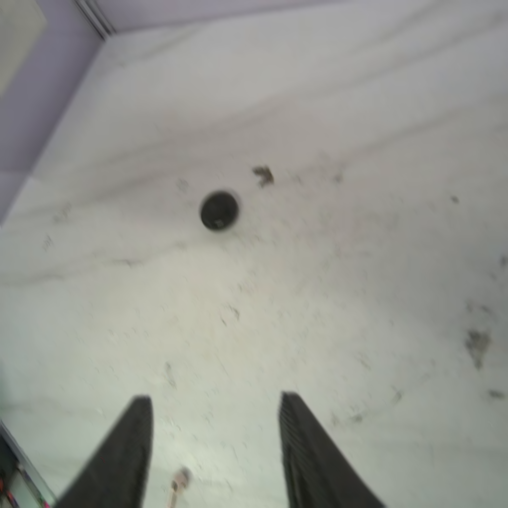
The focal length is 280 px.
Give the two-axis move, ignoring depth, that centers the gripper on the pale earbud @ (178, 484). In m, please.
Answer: left: 0.034 m, down: 0.229 m
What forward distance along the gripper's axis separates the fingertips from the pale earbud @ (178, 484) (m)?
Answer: 0.090 m
